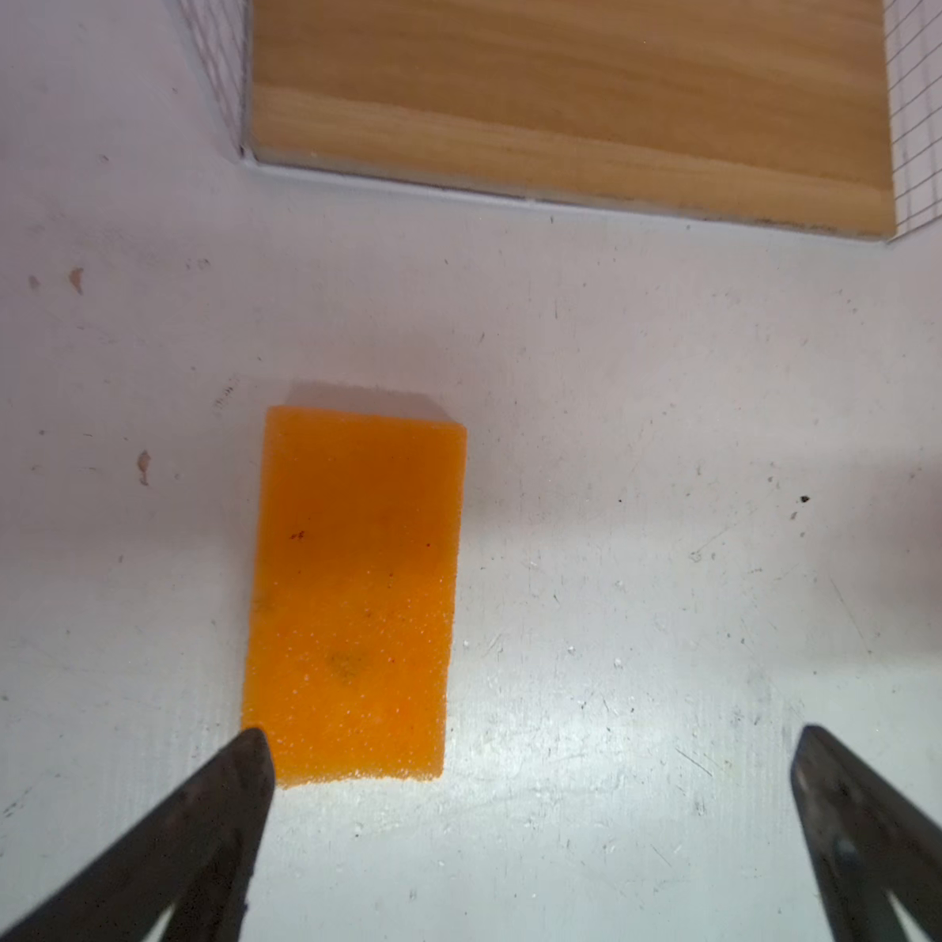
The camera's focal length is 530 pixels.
### Could a parallel gripper set to 30 millimetres close around the orange sponge at [349, 653]?
1. Yes
2. No
2

### camera to the orange sponge at [349, 653] distance pls
1. 353 millimetres
2. 182 millimetres
3. 48 millimetres
4. 94 millimetres
2

